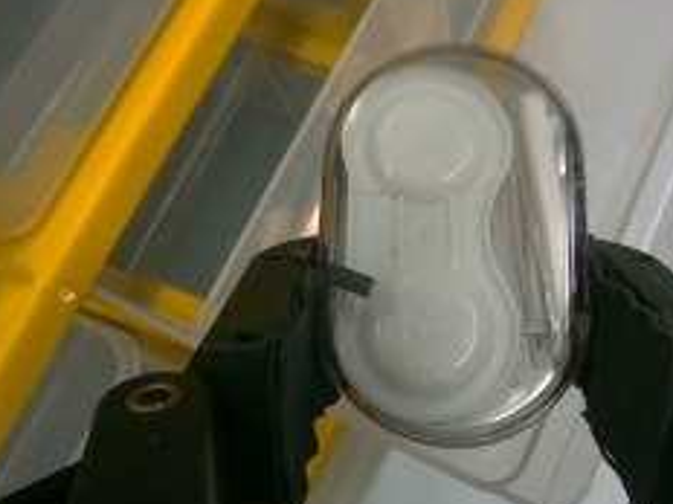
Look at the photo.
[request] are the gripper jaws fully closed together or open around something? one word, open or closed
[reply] open
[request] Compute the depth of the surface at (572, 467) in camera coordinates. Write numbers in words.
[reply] Twenty-seven centimetres.
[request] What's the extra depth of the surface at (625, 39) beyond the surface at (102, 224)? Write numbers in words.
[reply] Twenty-one centimetres.
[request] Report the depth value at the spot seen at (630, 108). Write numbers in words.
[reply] Thirty-two centimetres.
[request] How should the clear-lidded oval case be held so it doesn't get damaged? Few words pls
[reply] gently, by its sides
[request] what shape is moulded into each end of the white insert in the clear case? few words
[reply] a round, raised circle
